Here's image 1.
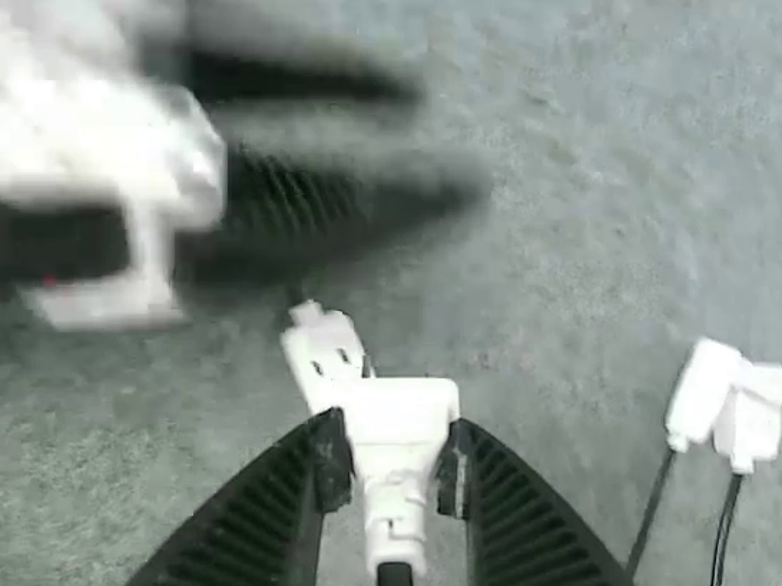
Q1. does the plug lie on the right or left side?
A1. Right.

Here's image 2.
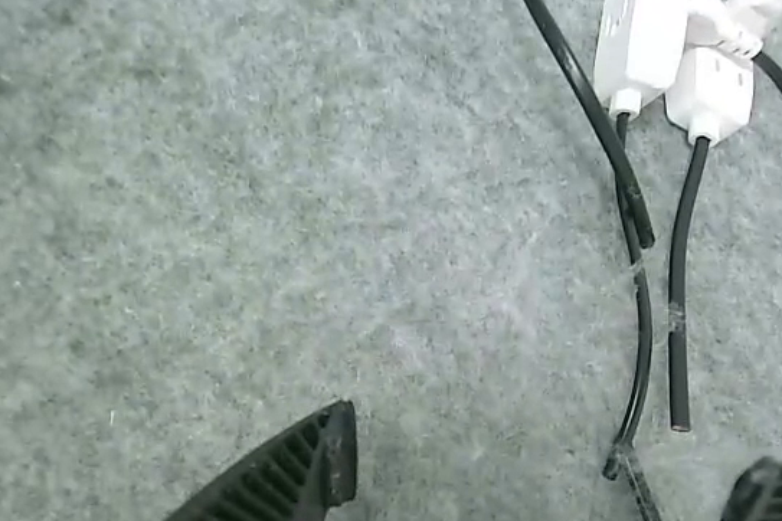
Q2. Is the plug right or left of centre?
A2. Right.

